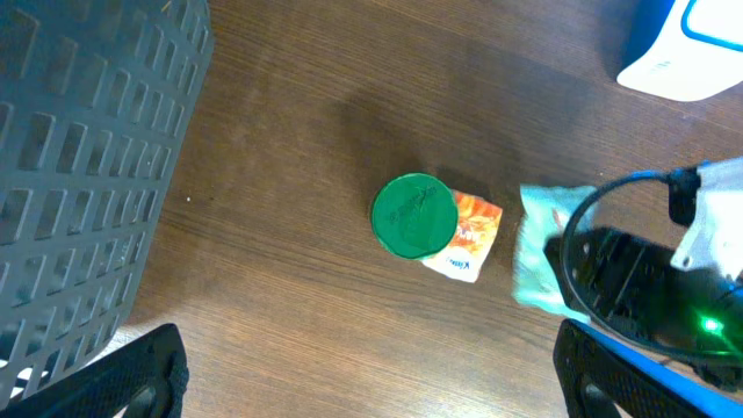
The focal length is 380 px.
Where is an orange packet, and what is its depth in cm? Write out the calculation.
Pixel: (457, 261)
Edges: (447, 275), (481, 198)
Apparent size = √((481 - 447)² + (275 - 198)²) = 84 px
Actual size ≈ 7.6 cm
Depth = focal length × actual size / apparent size = 380 × 7.6 / 84 = 34.4 cm
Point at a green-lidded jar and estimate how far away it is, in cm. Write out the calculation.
Pixel: (413, 208)
Edges: (374, 229), (453, 203)
Apparent size = √((453 - 374)² + (229 - 203)²) = 83 px
Actual size ≈ 6.3 cm
Depth = focal length × actual size / apparent size = 380 × 6.3 / 83 = 28.8 cm
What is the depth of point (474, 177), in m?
0.370
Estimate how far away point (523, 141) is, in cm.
37.1
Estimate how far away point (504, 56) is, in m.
0.370
